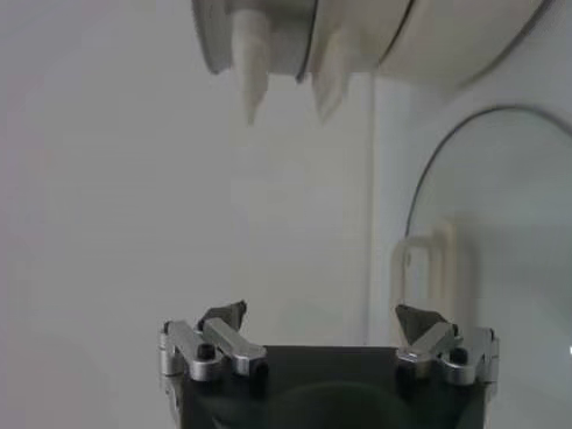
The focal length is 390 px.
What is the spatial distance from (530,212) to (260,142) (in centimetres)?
41.2

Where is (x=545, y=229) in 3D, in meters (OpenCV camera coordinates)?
(0.158, 0.009, 0.224)

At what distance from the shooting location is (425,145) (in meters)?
0.387

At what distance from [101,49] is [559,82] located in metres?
0.595

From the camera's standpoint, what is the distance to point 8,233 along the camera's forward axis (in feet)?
1.879

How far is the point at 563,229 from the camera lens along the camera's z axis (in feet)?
0.695

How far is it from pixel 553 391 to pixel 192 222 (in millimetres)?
474

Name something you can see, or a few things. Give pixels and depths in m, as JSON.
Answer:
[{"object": "lid", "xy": [528, 268], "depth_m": 0.239}]

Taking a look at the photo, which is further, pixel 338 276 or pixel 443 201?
pixel 338 276

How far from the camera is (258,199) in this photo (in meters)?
0.578

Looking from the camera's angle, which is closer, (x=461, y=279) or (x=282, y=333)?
(x=461, y=279)

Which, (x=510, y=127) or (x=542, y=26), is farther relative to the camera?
(x=510, y=127)

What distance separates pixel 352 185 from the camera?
577 millimetres

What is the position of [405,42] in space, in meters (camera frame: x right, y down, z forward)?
(0.076, -0.109, 0.241)

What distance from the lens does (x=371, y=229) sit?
570 millimetres

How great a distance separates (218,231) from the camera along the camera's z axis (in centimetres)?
57.6

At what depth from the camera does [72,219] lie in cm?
57.5

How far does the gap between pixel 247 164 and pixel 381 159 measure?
19.7 cm
